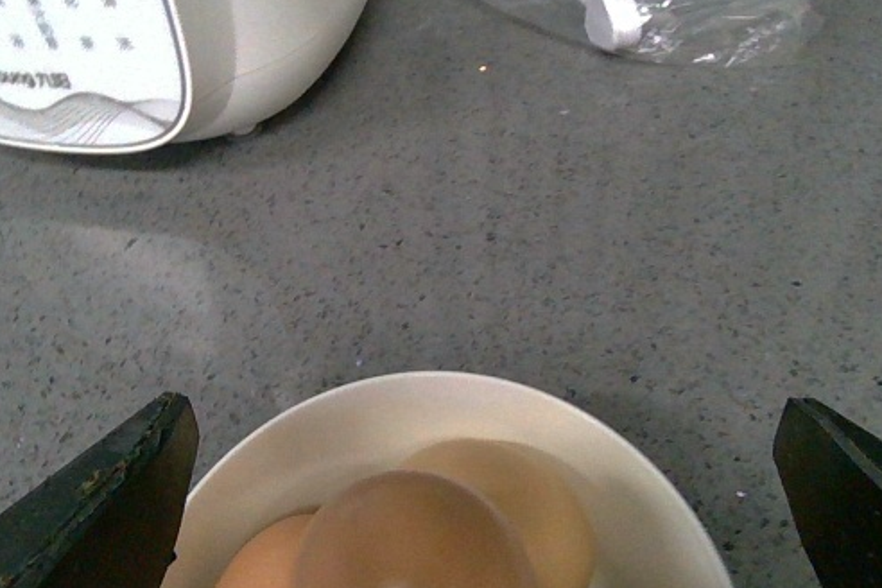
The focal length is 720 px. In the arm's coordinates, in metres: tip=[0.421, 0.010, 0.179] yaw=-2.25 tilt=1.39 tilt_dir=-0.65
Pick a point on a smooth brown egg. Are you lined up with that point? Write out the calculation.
Smooth brown egg: at (413, 579)
Going straight down, the gripper lands at: (476, 489)
Error right in the picture ≈ -0.009 m
Error up in the picture ≈ -0.014 m
Picture right, in the arm's axes = (cos(yaw), sin(yaw)) = (cos(-2.25), sin(-2.25)) = (-0.628, -0.778)
Picture up, in the arm's axes = (-sin(yaw), cos(yaw)) = (0.778, -0.628)
Move = error right × picture right + error up × picture up = -0.009 × (-0.628, -0.778) + (-0.014) × (0.778, -0.628) = (-0.005, 0.016) m
New position = tip + move = (0.421, 0.010) + (-0.005, 0.016) = (0.416, 0.026) m
Distance to move = √((-0.005)² + 0.016²) = 0.017 m
Lined up (within 0.02 m)? 0.017 < 0.02, so yes
